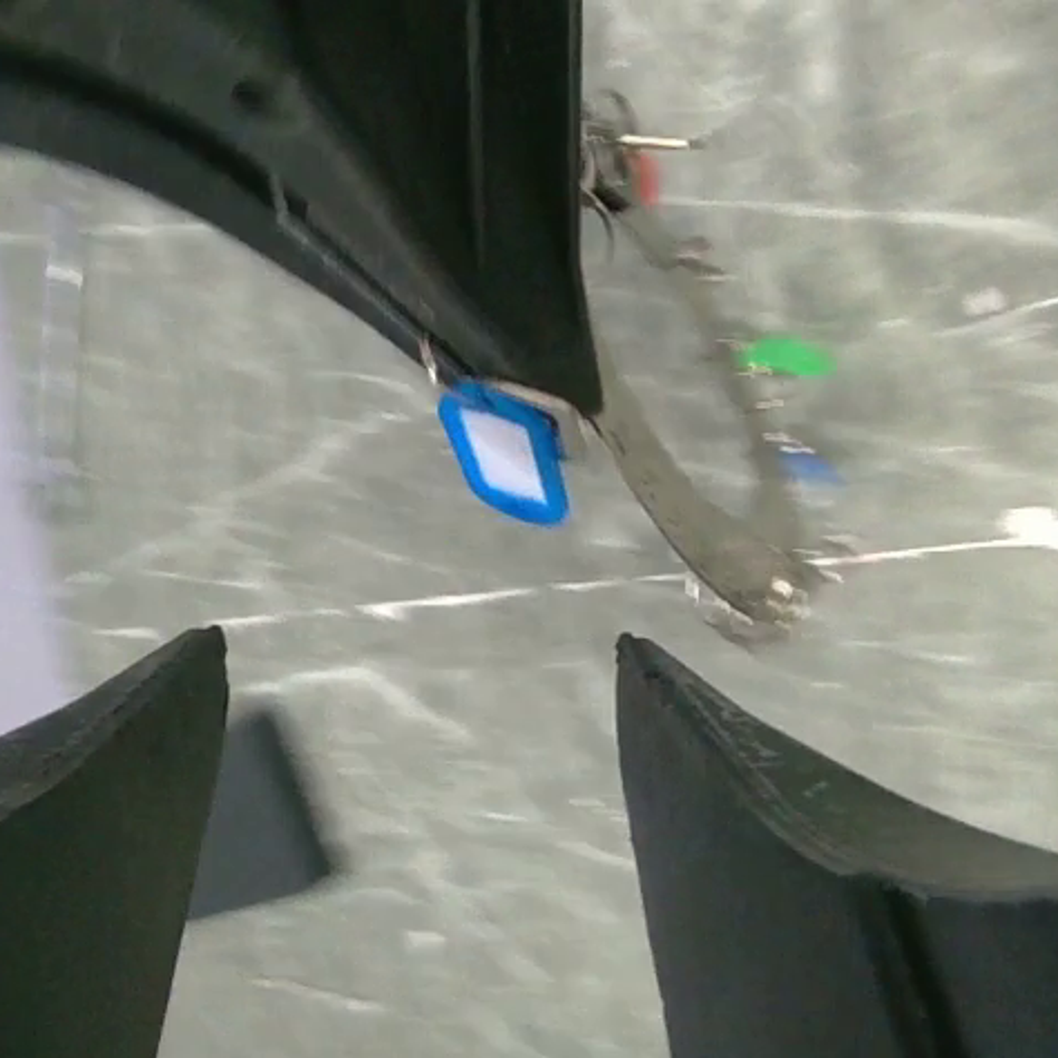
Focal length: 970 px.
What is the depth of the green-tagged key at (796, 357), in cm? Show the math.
True size ≈ 3.5 cm
Opposite edges: (737, 357), (831, 357)
Size in the image = 831 − 737 = 94 px
Distance from the camera = focal length × true size / size in the image = 970 × 3.5 / 94 = 36.1 cm
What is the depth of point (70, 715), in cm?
10.8
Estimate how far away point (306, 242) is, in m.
0.153
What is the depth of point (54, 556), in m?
0.643
